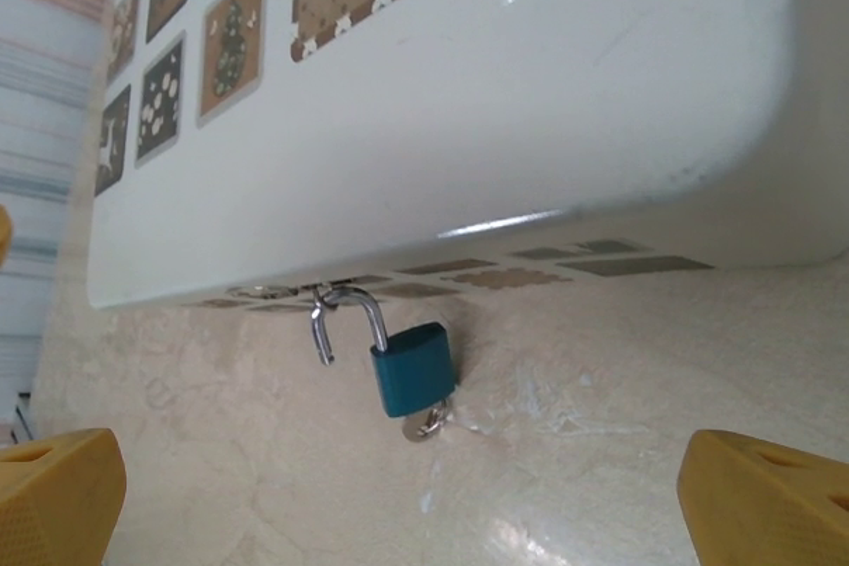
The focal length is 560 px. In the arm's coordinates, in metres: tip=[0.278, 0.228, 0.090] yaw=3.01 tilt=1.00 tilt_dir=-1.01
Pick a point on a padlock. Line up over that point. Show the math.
Padlock: at (413, 364)
Spot straight below the gripper: (610, 432)
Error right in the picture: about -0.050 m
Error up in the picture: about 0.019 m
Picture right, in the arm's axes = (cos(yaw), sin(yaw)) = (cos(3.01), sin(3.01)) = (-0.991, 0.131)
Picture up, in the arm's axes = (-sin(yaw), cos(yaw)) = (-0.131, -0.991)
Move = error right * picture right + error up * picture up = -0.050 * (-0.991, 0.131) + 0.019 * (-0.131, -0.991) = (0.047, -0.025) m
Goal = tip + move = (0.278, 0.228) + (0.047, -0.025) = (0.325, 0.203) m
Length of the move = sqrt(0.047^2 + (-0.025)^2) = 0.053 m
Lined up before moving (within 0.02 m)? 0.053 >= 0.02, so no
